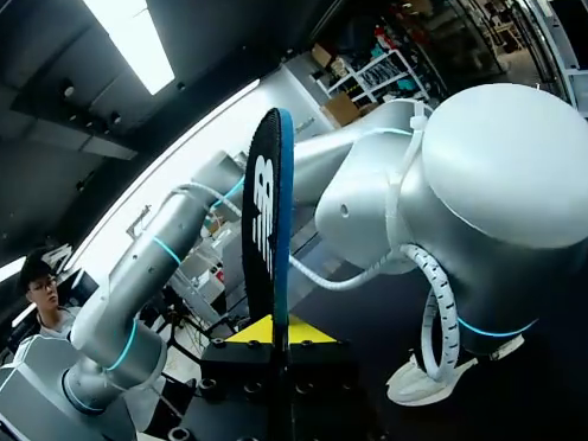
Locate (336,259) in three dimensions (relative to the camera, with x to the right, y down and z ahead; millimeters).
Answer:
(180, 163, 1043)

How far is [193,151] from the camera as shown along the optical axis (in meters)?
4.386

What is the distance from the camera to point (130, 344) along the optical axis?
311mm

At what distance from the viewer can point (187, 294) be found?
199.0cm

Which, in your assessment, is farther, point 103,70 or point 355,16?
point 355,16

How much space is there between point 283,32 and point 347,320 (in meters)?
5.169

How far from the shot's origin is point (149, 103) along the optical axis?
354.4cm

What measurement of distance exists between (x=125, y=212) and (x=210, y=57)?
11.272 feet

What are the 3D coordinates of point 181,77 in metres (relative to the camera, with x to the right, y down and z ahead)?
(-1.963, -2.571, 3.597)

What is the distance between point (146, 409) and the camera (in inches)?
32.51

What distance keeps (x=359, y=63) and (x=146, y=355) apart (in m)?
4.176

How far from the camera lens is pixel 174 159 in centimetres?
431.9

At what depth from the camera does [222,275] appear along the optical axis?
3.008 meters

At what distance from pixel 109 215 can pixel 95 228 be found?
46.6 cm

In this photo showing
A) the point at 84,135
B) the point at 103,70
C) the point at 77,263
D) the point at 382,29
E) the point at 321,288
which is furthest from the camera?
the point at 77,263

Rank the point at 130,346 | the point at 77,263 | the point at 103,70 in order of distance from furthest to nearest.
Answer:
1. the point at 77,263
2. the point at 103,70
3. the point at 130,346

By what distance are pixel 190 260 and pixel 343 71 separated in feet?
14.620

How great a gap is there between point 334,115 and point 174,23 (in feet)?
7.816

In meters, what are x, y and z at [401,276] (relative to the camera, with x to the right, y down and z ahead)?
(0.331, 0.171, 0.704)

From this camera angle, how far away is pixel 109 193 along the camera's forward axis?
4002 mm

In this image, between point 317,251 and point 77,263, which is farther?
point 77,263

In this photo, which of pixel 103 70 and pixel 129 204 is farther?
pixel 129 204

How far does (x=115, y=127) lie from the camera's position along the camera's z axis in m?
3.216
